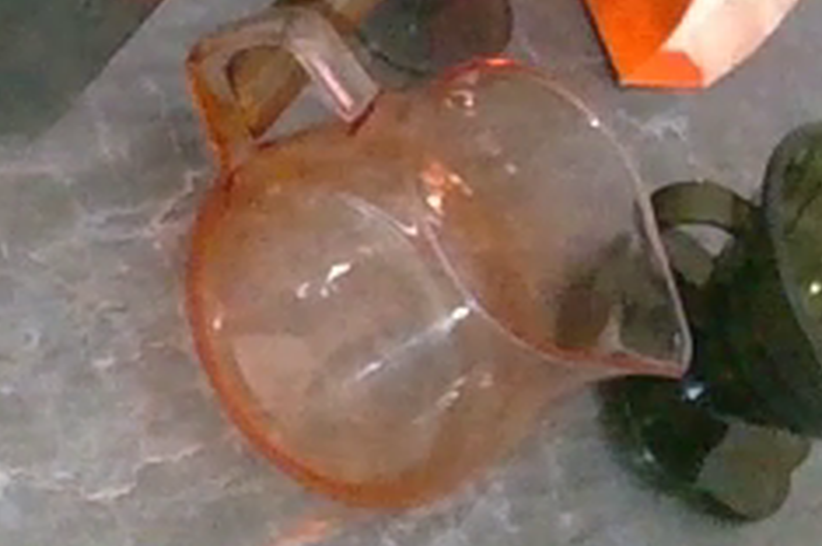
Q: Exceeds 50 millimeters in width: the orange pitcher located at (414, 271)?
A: Yes.
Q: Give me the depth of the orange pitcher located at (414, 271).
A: Roughly 402 millimeters.
